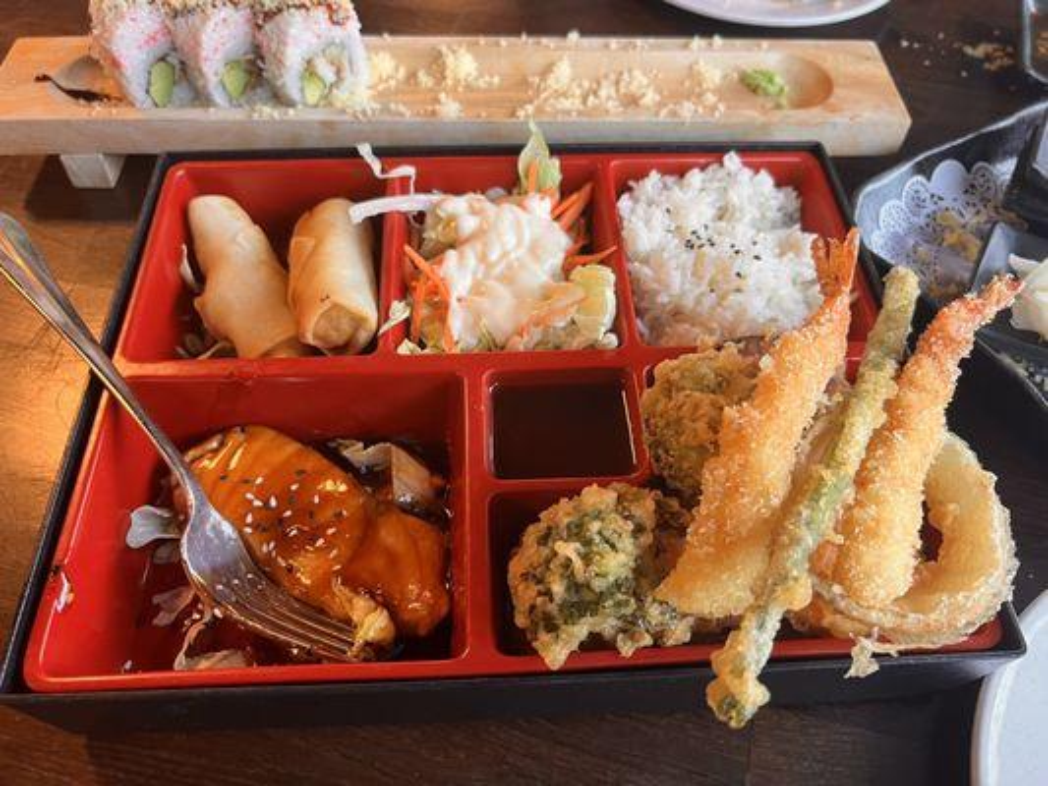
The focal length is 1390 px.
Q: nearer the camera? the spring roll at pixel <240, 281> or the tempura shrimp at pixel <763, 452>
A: The tempura shrimp
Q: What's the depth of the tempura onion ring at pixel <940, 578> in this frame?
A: Approx. 39.5 cm
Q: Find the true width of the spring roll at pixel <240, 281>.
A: Approx. 3.4 cm
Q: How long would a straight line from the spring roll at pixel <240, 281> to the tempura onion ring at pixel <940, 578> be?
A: Approx. 27.1 cm
